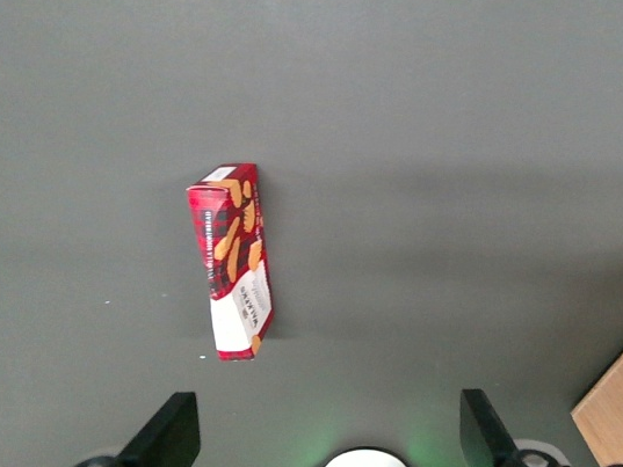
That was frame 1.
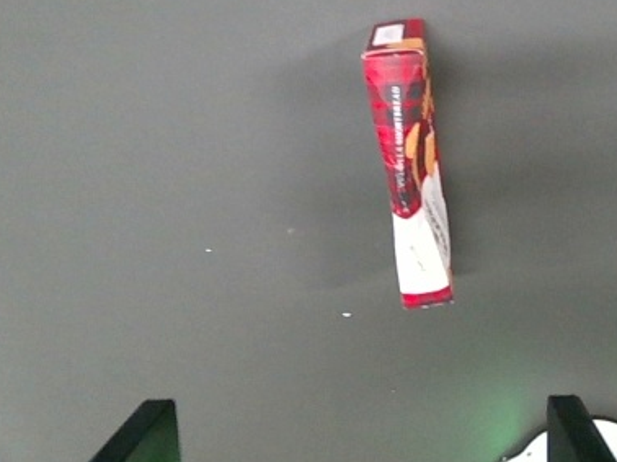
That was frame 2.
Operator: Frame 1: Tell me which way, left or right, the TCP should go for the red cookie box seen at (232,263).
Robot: left
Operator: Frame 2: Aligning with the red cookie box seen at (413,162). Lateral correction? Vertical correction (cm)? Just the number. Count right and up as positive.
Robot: 2.1, 2.9
